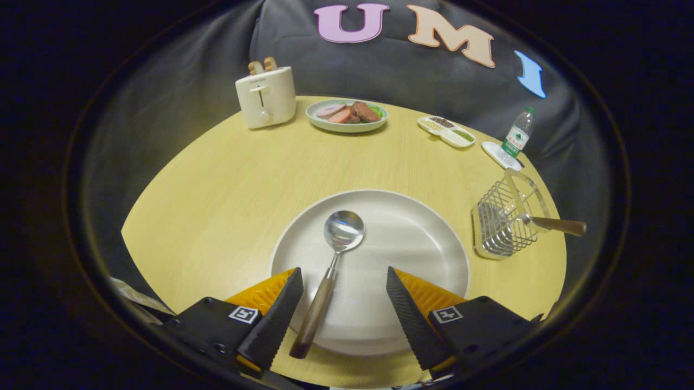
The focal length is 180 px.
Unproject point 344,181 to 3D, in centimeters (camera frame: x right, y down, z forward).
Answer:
(-0.9, -3.8, 27.8)

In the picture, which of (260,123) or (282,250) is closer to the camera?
(282,250)

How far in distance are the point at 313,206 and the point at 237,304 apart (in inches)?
5.74

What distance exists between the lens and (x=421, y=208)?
21.7 centimetres

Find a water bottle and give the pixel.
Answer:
(518,135)

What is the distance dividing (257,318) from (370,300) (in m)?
0.13

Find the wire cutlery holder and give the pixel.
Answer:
[501,225]

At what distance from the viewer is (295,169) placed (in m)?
0.29

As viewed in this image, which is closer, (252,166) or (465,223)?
(465,223)

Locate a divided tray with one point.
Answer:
(446, 131)

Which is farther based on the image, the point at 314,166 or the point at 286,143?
the point at 286,143

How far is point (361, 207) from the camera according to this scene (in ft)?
0.75

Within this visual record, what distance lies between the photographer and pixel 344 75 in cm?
52.0

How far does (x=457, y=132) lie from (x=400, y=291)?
50.8 cm

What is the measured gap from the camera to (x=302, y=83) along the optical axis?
1.905 feet

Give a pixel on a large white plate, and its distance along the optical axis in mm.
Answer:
(412, 244), 201 mm

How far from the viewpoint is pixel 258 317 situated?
6.2 cm

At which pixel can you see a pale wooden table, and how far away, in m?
[217,179], 0.272 m

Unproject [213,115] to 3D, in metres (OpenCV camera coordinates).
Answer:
(-0.690, -0.502, 0.586)

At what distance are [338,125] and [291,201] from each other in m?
0.22

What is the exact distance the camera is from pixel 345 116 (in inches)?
14.06

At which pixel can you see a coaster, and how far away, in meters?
(493, 151), 0.373 meters

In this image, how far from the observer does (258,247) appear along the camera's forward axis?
0.641 ft
